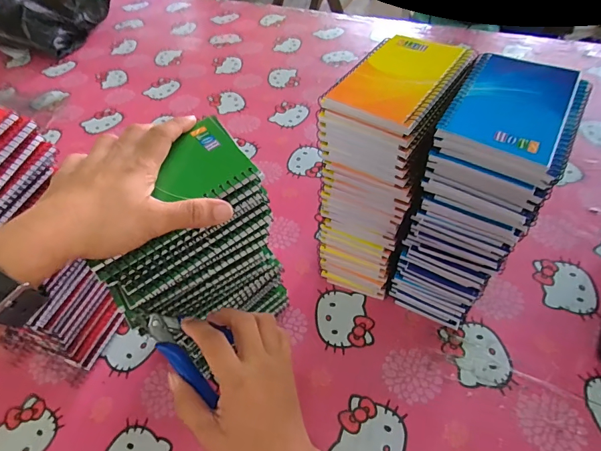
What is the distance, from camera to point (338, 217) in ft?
1.509

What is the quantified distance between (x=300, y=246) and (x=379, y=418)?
25.2 centimetres

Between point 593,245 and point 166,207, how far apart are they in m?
0.595

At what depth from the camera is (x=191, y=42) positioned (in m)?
1.024

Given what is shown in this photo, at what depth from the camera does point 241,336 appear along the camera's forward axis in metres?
0.293

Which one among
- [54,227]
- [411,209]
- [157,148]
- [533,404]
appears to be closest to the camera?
[54,227]

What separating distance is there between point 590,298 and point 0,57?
1381 mm

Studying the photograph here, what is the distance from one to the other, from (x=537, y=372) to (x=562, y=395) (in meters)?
0.032

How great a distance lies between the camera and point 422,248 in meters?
0.421

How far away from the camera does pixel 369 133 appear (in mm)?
336

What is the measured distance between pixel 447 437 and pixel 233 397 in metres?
0.279

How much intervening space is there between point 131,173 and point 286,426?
0.678ft

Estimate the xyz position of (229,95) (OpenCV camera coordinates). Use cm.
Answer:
(-15.6, -28.5, 85.2)

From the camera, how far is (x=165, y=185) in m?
0.302

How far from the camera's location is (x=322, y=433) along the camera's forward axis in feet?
1.410

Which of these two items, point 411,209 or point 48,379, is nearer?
point 411,209

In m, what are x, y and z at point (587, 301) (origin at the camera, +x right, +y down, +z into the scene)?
(0.371, 0.098, 0.504)

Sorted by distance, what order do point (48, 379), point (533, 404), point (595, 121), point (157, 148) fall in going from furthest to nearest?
point (595, 121) → point (48, 379) → point (533, 404) → point (157, 148)

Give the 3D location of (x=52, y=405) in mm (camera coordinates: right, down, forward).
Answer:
(-295, 213, 462)

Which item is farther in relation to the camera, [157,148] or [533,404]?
[533,404]

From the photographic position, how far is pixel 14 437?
44.3 cm

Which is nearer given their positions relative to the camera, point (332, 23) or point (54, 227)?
point (54, 227)

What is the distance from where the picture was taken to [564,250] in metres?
0.555
